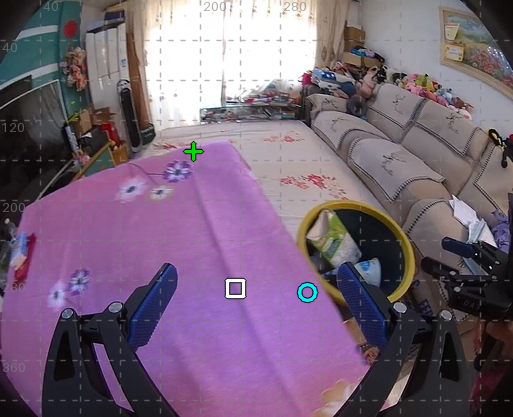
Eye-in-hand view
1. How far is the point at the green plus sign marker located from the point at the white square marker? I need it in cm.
approximately 29.4 cm
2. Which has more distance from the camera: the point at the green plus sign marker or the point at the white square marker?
the point at the green plus sign marker
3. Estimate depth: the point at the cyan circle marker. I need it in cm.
approximately 19.5 cm
